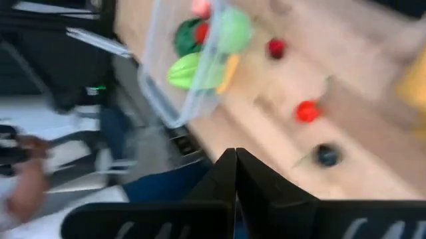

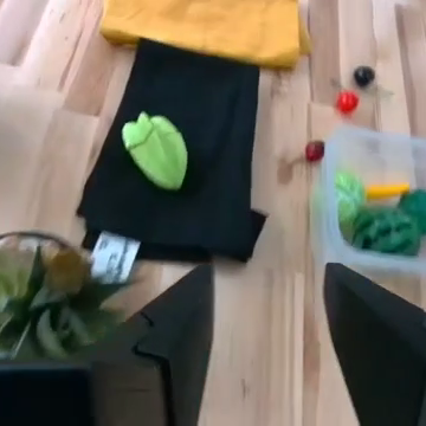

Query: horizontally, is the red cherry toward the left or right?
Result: right
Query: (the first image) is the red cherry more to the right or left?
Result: right
